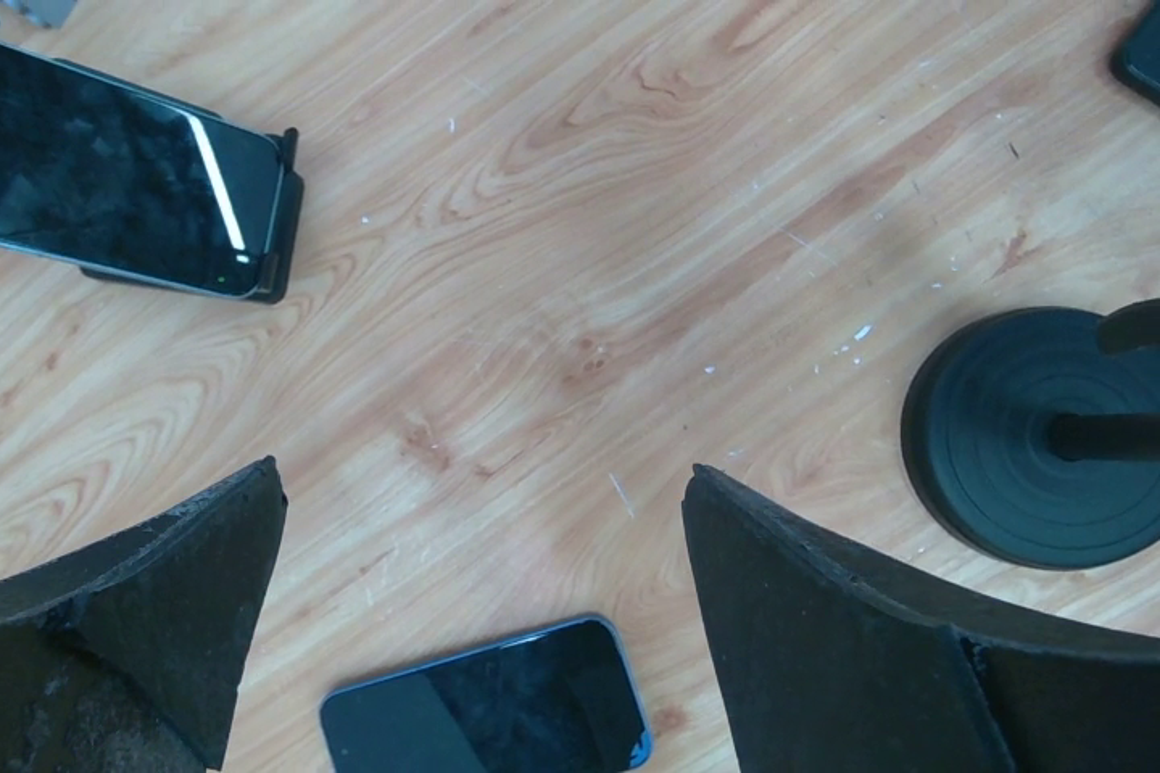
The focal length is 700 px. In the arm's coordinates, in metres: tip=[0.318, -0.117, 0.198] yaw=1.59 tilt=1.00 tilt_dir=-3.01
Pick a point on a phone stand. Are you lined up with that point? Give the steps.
Phone stand: at (1033, 393)
Spot straight below the gripper: (552, 469)
Gap right in the picture ≈ 0.205 m
Gap up in the picture ≈ 0.033 m
Picture right, in the arm's axes = (cos(yaw), sin(yaw)) = (cos(1.59), sin(1.59)) = (-0.019, 1.000)
Picture up, in the arm's axes = (-sin(yaw), cos(yaw)) = (-1.000, -0.019)
Move = gap right × picture right + gap up × picture up = 0.205 × (-0.019, 1.000) + 0.033 × (-1.000, -0.019) = (-0.037, 0.204) m
Goal = tip + move = (0.318, -0.117) + (-0.037, 0.204) = (0.281, 0.087) m
Distance to move = √((-0.037)² + 0.204²) = 0.207 m
Lined up (within 0.02 m)? 0.207 ≥ 0.02, so no
